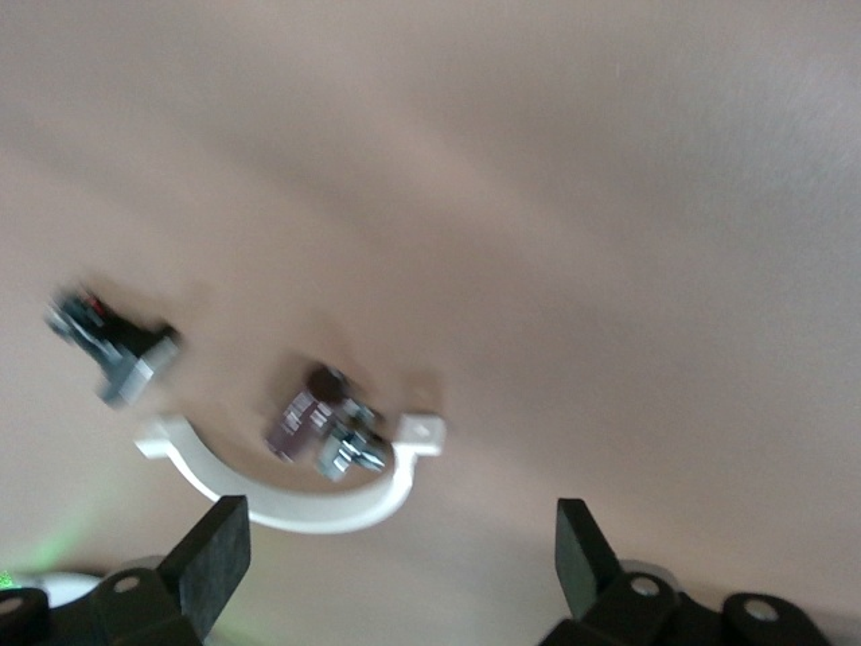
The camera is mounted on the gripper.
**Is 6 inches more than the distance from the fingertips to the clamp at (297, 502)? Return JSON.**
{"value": false}

